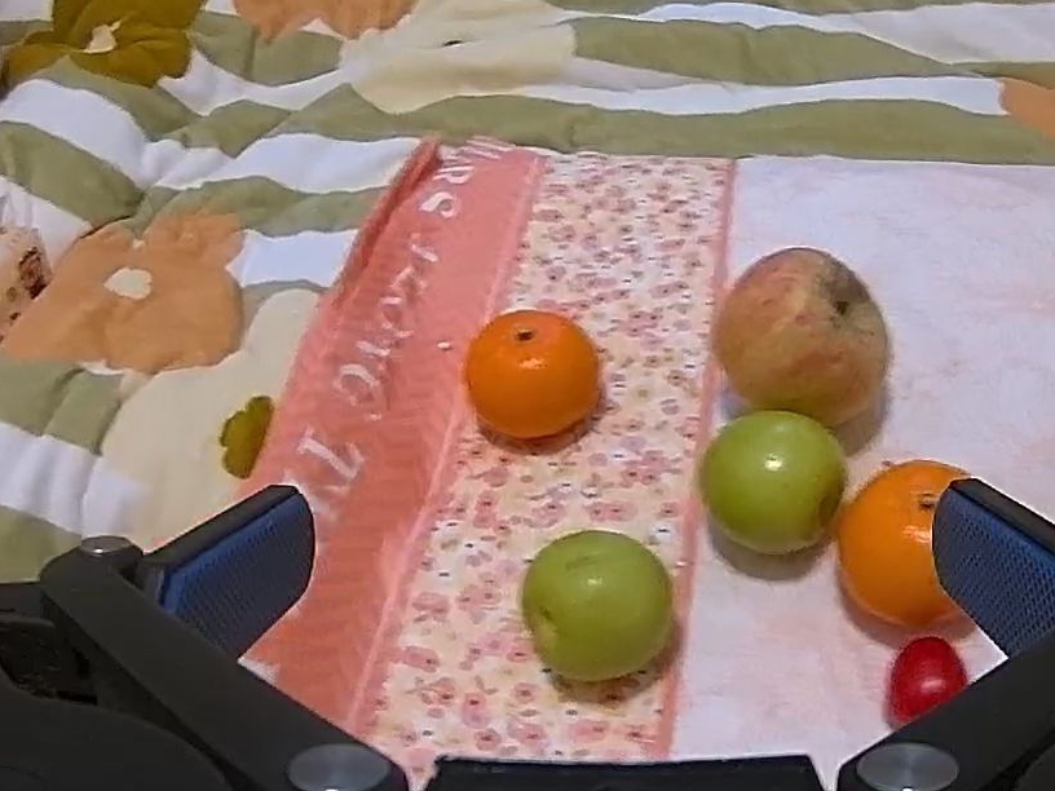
After the wrist spins the camera 180 degrees about its viewing axis, where does the cherry tomato located at 931,675 appear, left or right?
Left.
Swiping on a touchscreen showing this image from the orange located at 528,371 straight over to the cherry tomato located at 931,675, would the swipe go right or left?
Right.
Printing this photo line by line beginning at the top, would the orange located at 528,371 start printing earlier than the green apple located at 600,599?
Yes.
After applying np.flipud to the image, which would appear lower, the orange located at 528,371 or the cherry tomato located at 931,675?
The orange.
